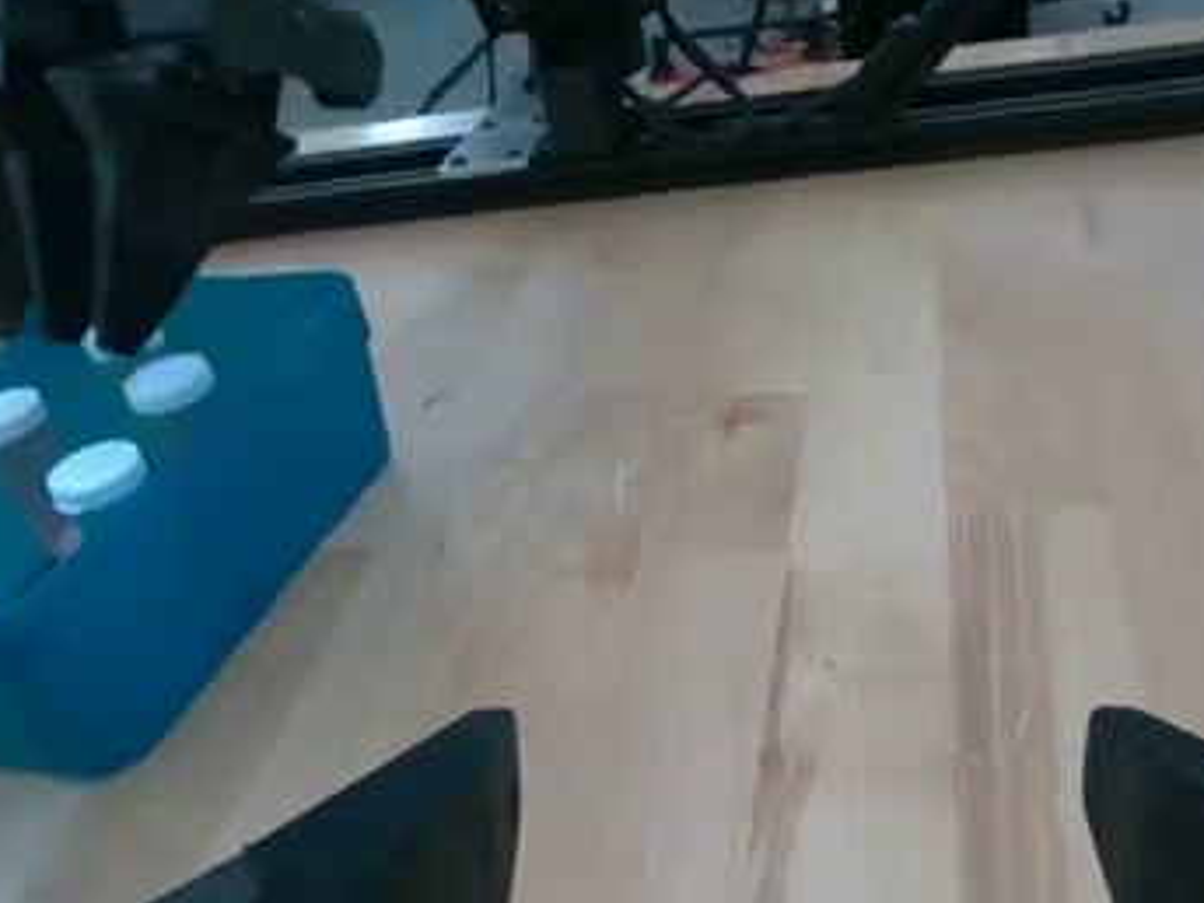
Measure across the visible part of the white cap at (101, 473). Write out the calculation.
True size ≈ 2.6 cm
Edges: (50, 495), (141, 458)
Size in pixels = √((141 − 50)² + (495 − 458)²) = 98 px
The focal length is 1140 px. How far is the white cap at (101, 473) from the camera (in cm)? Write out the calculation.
Distance = focal length × true size ÷ size in pixels = 1140 × 2.6 ÷ 98 = 30.2 cm
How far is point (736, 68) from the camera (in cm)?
64.4
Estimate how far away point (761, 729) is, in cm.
28.8
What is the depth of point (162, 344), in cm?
40.3
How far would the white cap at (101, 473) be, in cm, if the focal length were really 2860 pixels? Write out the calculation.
Distance = focal length × true size ÷ size in pixels = 2860 × 2.6 ÷ 98 = 75.9 cm
